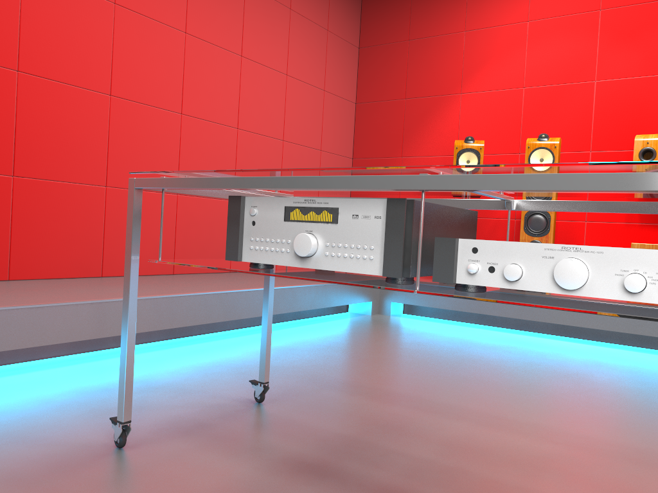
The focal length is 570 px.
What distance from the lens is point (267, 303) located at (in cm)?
182

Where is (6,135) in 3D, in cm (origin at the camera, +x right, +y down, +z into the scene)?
(-152, -52, 269)

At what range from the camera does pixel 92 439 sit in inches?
58.0

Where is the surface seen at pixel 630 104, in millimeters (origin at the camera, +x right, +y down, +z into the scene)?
(2072, -978, 3914)

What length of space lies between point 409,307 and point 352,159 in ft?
5.39

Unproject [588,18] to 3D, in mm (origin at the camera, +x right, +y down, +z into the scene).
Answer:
(1857, -1632, 4070)

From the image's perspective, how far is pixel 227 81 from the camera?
12.6 feet

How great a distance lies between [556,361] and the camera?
9.22 feet

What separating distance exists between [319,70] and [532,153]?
184cm

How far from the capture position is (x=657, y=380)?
252cm

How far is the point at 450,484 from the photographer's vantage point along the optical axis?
1323 mm

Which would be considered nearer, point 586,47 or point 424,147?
point 586,47

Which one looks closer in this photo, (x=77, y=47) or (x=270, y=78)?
(x=77, y=47)

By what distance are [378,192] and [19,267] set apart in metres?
2.06

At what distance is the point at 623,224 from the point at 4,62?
3831mm

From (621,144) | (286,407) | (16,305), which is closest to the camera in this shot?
(286,407)

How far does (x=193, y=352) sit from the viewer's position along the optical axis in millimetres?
2536

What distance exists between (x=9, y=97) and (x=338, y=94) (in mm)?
2813

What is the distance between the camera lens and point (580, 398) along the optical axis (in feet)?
7.04

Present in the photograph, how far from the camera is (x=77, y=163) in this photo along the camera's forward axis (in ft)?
9.80

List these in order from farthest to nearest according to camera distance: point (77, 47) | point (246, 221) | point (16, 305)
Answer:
point (77, 47), point (16, 305), point (246, 221)

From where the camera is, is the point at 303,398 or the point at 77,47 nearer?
the point at 303,398

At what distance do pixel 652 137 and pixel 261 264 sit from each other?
11.0ft
